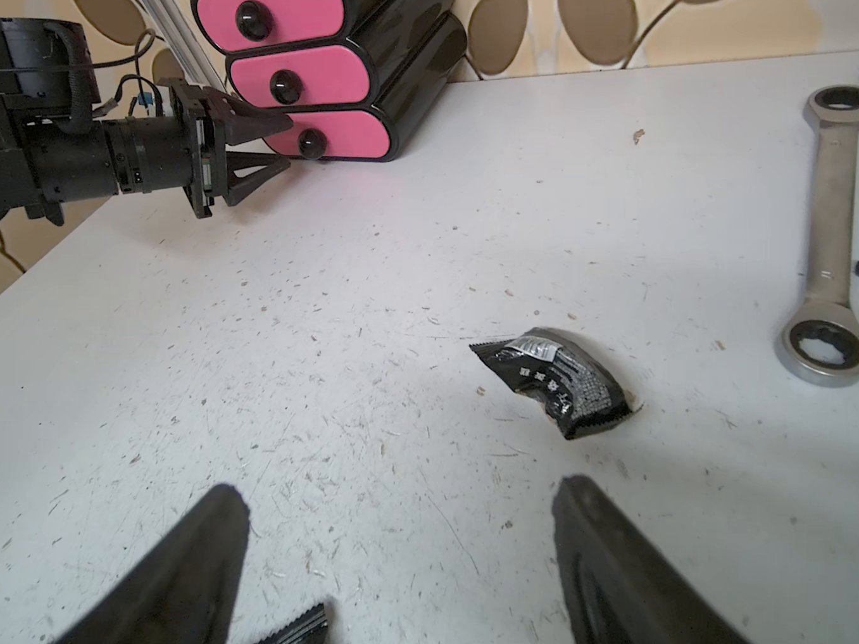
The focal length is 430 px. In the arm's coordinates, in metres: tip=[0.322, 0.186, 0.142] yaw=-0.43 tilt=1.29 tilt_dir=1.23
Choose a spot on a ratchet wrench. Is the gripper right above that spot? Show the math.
Ratchet wrench: at (827, 224)
Where the gripper would land: (492, 627)
Offset right in the picture ≈ 0.225 m
Offset up in the picture ≈ 0.164 m
Picture right, in the arm's axes = (cos(yaw), sin(yaw)) = (cos(-0.43), sin(-0.43)) = (0.909, -0.417)
Picture up, in the arm's axes = (-sin(yaw), cos(yaw)) = (0.417, 0.909)
Move = offset right × picture right + offset up × picture up = 0.225 × (0.909, -0.417) + 0.164 × (0.417, 0.909) = (0.273, 0.055) m
New position = tip + move = (0.322, 0.186) + (0.273, 0.055) = (0.595, 0.241) m
Distance to move = √(0.273² + 0.055²) = 0.278 m
Lined up (within 0.02 m)? 0.278 ≥ 0.02, so no
